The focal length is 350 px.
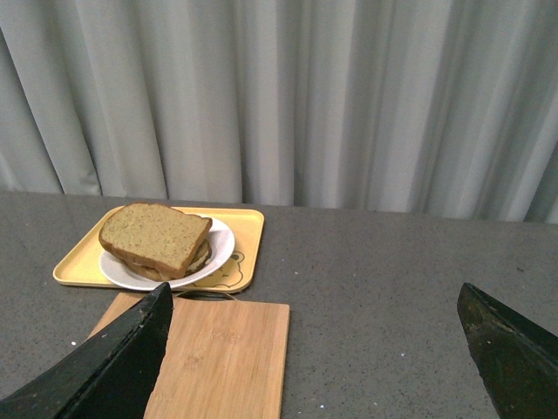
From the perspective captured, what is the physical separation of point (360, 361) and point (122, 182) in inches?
23.26

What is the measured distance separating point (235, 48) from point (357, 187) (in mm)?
364

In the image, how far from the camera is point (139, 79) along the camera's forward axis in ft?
2.051

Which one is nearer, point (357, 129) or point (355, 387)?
point (355, 387)

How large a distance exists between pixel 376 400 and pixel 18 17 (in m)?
0.776

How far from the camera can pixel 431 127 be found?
0.638 meters

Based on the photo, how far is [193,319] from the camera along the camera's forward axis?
1.471ft

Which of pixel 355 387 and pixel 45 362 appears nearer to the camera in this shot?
pixel 355 387

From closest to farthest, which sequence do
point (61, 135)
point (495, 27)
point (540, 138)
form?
point (495, 27)
point (540, 138)
point (61, 135)

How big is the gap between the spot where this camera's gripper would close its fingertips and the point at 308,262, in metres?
0.473

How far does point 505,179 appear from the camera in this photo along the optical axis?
68.4 cm

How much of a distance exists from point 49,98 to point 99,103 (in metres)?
0.104

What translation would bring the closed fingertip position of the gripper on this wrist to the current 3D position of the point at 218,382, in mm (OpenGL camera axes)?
(-72, -155, -262)

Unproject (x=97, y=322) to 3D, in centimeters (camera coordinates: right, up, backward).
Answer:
(-24.4, -14.6, -46.1)

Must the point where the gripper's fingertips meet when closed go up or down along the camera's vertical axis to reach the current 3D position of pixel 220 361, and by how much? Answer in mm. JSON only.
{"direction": "down", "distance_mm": 142}

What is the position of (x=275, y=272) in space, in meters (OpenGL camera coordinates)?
(-0.006, -0.093, -0.547)

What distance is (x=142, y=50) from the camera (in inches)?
24.13

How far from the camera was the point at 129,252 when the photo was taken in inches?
19.39

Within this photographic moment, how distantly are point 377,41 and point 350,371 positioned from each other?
52.8 cm

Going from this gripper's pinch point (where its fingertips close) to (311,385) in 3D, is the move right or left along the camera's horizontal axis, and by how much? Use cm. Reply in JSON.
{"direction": "right", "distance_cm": 2.8}

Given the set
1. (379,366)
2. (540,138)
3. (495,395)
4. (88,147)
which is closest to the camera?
(495,395)

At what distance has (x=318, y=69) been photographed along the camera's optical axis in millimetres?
625

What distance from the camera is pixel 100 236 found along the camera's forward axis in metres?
0.509

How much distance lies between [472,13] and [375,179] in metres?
0.324

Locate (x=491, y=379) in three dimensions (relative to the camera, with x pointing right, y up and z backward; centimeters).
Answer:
(5.3, -4.1, -8.6)

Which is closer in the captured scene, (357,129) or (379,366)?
(379,366)

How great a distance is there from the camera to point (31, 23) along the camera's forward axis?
581 millimetres
